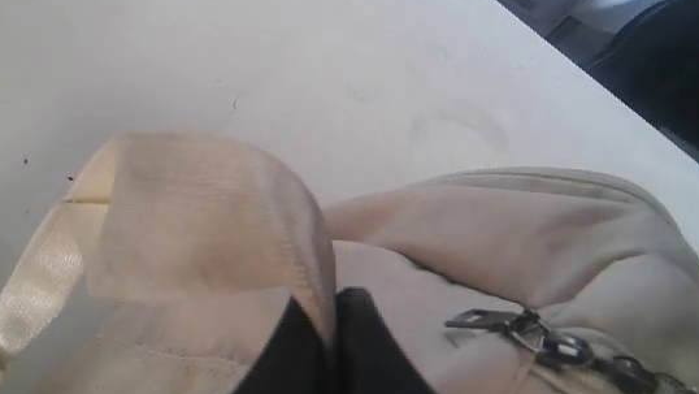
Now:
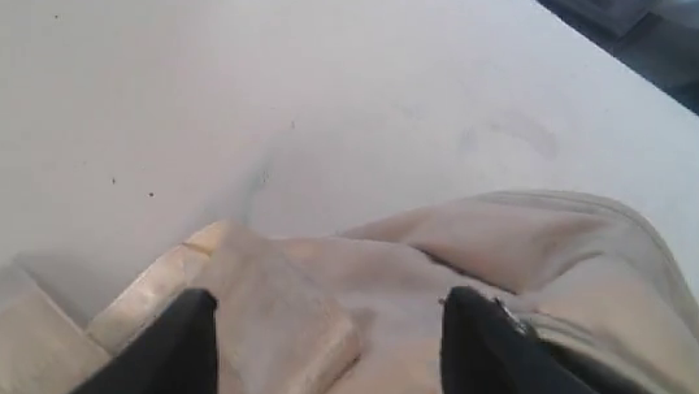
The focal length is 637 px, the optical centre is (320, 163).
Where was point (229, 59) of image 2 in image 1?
[163, 30]
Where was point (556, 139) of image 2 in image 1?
[505, 132]
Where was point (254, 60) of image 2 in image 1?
[191, 33]
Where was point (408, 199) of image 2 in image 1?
[358, 190]
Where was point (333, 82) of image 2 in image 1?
[278, 62]
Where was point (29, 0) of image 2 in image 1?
out of view
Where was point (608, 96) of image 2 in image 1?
[553, 90]
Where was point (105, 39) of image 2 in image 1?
[18, 0]
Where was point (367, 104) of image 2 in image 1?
[314, 87]
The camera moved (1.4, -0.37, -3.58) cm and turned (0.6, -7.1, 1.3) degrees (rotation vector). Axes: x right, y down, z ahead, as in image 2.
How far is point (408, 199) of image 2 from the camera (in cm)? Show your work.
Match in image 1: (358, 190)
Lens distortion: small
Corrected for the turn = (358, 190) rotated by (-0.6, 7.1, -1.3) degrees = (439, 195)
Disparity in x = 439 - 408 = 31 px
Pixels from centre = 439 - 320 = 119 px
Depth = (focal length * move right - pixels from centre * move ahead) / disparity = (637 * 1.4 - 119 * (-3.58)) / 31 = (891.8 - (-426.02)) / 31 = 1317.82 / 31 = 42.5 cm
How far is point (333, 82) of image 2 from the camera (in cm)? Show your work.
Match in image 1: (278, 62)
Lens distortion: small
Corrected for the turn = (278, 62) rotated by (-0.6, 7.1, -1.3) degrees = (355, 69)
Disparity in x = 355 - 333 = 22 px
Pixels from centre = 355 - 320 = 35 px
Depth = (focal length * move right - pixels from centre * move ahead) / disparity = (637 * 1.4 - 35 * (-3.58)) / 22 = (891.8 - (-125.3)) / 22 = 1017.1 / 22 = 46.2 cm
